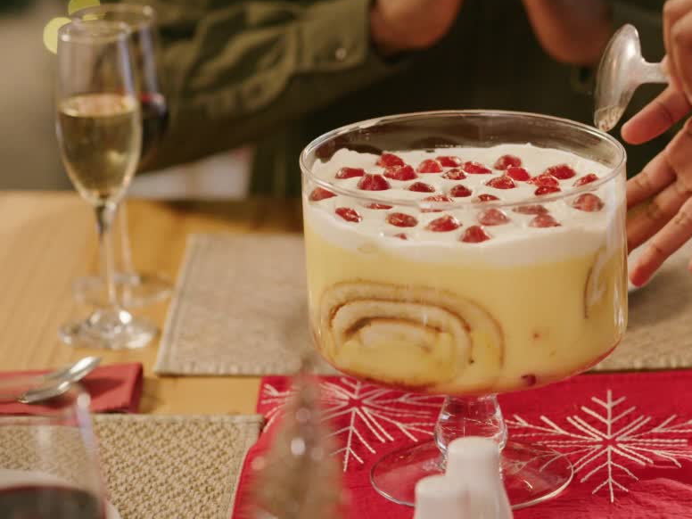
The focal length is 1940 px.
Q1. will need to grip the glass trifle bowl, how wide is it
A1. 0.8 ft, roughly.

Q2. will need to grip the champagne flute at 100,158, how wide is it
A2. 0.2 ft, roughly.

Q3. how long is the champagne flute at 100,158
A3. Estimated 0.8 ft.

Q4. Tell me the distance from the viewpoint to the silver serving spoon at 638,72.
A4. 3.9 ft.

Q5. Along whichever side is longest, how long is the red wine glass at 152,139?
A5. Around 0.7 ft, longest side.

